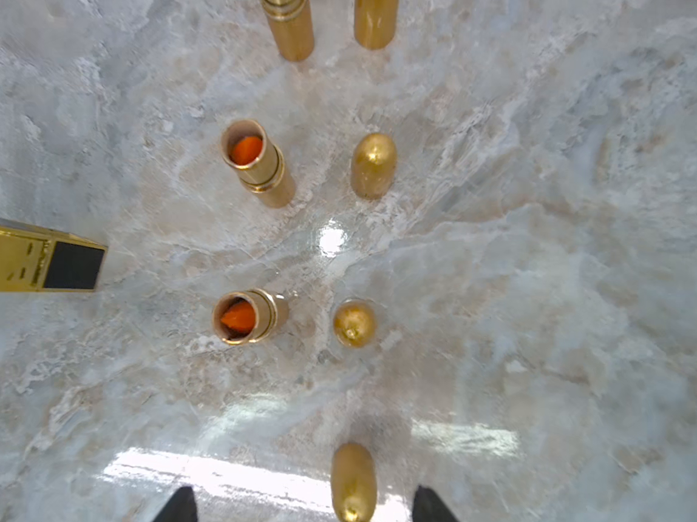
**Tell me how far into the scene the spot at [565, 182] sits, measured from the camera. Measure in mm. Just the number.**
193

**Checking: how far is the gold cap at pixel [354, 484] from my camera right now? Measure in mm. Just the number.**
153

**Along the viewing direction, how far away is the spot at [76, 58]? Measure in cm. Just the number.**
20.1

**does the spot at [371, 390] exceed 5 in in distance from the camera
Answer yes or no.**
yes

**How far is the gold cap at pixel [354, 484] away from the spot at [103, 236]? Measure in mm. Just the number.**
159

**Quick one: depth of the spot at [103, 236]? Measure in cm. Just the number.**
19.3

